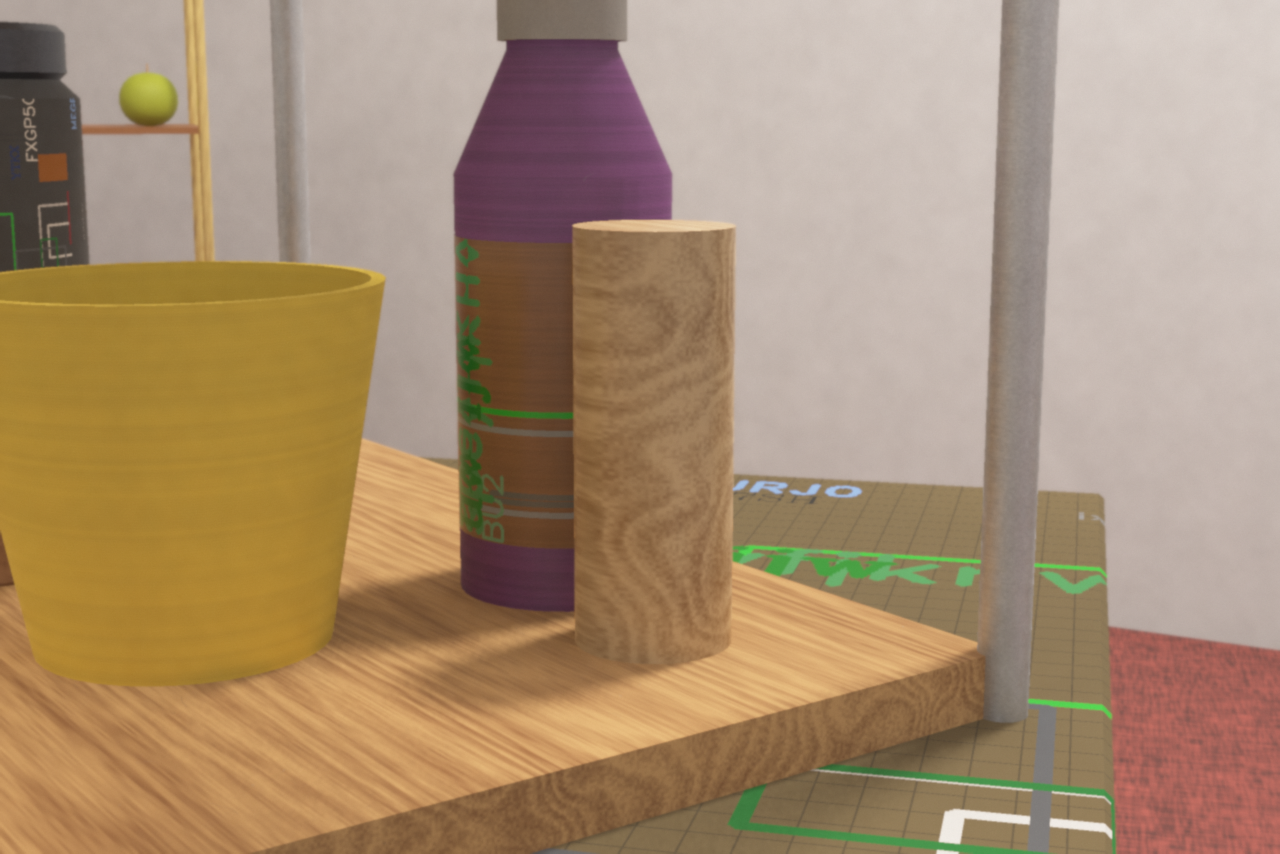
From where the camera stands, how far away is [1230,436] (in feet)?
8.084

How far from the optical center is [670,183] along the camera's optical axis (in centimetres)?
40.7

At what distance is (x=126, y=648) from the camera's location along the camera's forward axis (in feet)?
1.149

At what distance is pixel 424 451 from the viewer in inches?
123.35

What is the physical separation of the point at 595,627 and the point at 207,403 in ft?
0.308

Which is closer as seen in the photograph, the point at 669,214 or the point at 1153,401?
the point at 669,214

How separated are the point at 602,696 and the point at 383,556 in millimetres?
122

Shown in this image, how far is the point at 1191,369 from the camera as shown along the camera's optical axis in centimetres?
247.4

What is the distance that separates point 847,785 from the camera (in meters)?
0.339

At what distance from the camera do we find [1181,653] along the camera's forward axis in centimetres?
246.5

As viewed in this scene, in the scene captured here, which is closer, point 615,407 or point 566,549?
point 615,407

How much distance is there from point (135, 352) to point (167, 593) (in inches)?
1.96

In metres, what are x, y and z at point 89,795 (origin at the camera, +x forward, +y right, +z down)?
(0.298, -0.093, 0.062)

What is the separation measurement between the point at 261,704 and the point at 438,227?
2741 millimetres

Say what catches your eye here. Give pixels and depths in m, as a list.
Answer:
- cup [181, 461]: 0.338 m
- bottle [516, 281]: 0.392 m

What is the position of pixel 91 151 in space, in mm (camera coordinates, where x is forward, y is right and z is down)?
(3394, -1058, -531)

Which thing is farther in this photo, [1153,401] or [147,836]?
[1153,401]

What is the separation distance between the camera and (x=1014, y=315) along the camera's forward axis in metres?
0.358
